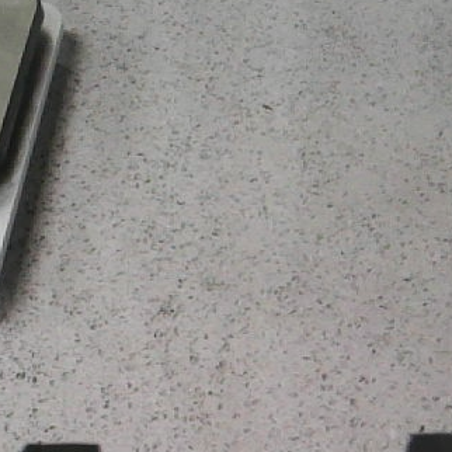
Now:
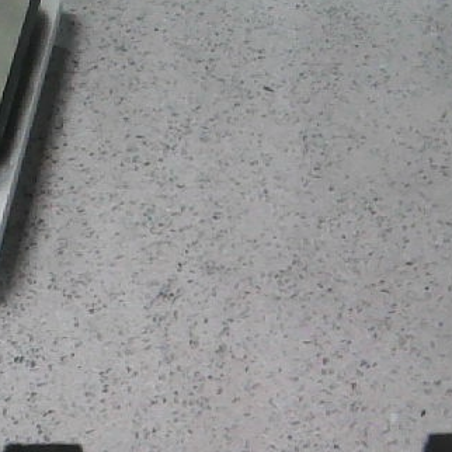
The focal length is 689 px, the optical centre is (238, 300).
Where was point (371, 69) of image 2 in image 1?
[368, 88]
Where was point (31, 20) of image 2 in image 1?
[33, 40]
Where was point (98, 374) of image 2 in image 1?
[99, 390]
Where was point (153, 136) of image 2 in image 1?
[154, 154]
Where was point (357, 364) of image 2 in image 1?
[356, 379]
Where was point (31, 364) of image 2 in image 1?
[32, 380]
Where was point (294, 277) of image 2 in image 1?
[293, 293]
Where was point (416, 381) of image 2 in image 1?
[414, 396]
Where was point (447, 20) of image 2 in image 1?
[443, 39]
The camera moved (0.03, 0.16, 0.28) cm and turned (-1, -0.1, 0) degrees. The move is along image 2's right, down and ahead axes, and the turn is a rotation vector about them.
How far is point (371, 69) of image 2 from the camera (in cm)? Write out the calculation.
In image 1: (368, 88)
Lens distortion: small
Without the rotation = (368, 88) rotated by (1, 0.1, 0) degrees = (370, 75)
Parallax in y = 75 − 69 = 6 px, too small to triangulate
Estimated depth ≈ 36.5 cm
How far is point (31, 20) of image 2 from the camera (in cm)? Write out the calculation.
In image 1: (33, 40)
Lens distortion: small
Without the rotation = (33, 40) rotated by (1, 0.1, 0) degrees = (33, 26)
Parallax in y = 26 − 20 = 6 px, too small to triangulate
Estimated depth ≈ 33.9 cm
